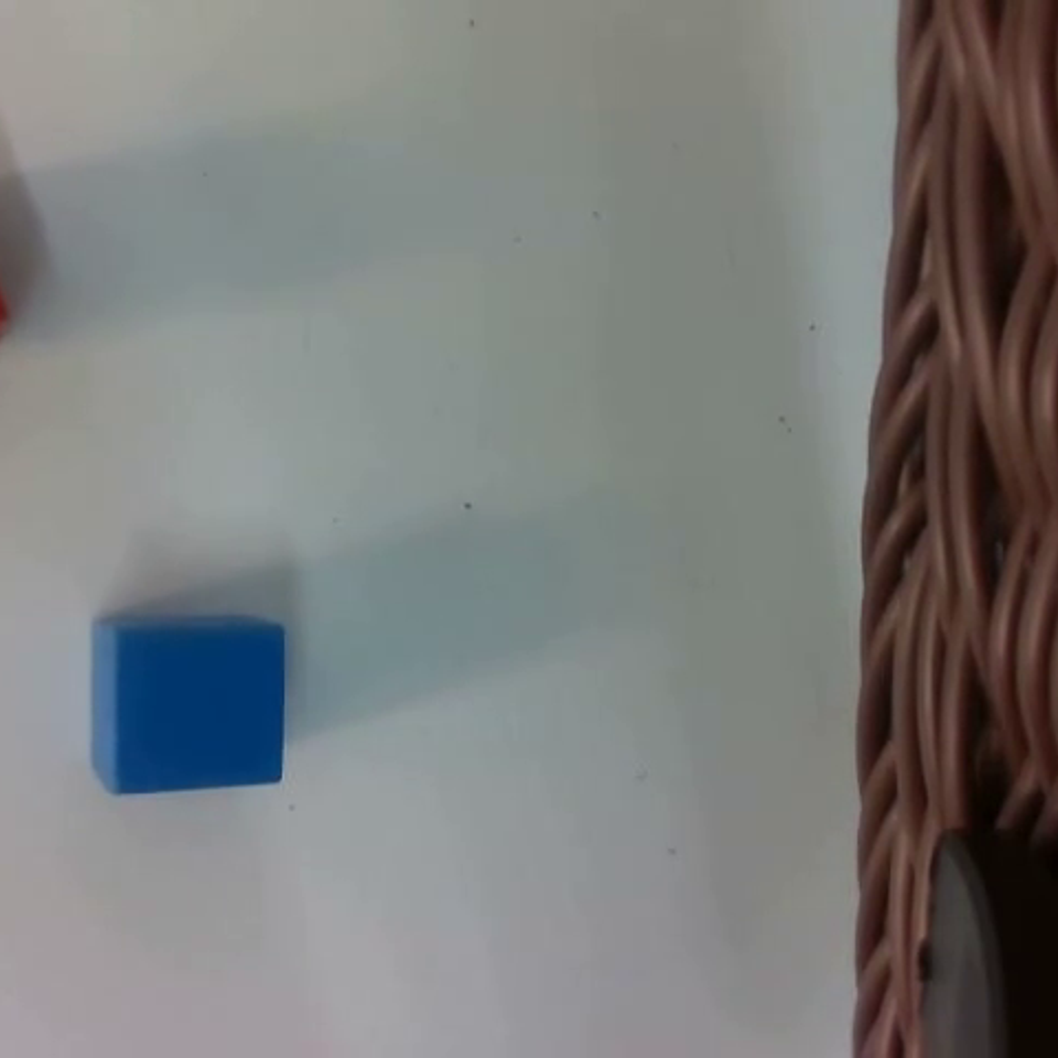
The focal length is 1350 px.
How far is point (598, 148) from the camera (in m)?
0.299
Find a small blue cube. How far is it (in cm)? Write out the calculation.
Pixel: (188, 688)
Opposite edges: (93, 704), (283, 704)
Apparent size = 283 - 93 = 190 px
True size ≈ 3.3 cm
Depth = focal length · true size / apparent size = 1350 · 3.3 / 190 = 23.4 cm
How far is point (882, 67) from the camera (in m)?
0.333
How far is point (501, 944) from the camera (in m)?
0.287
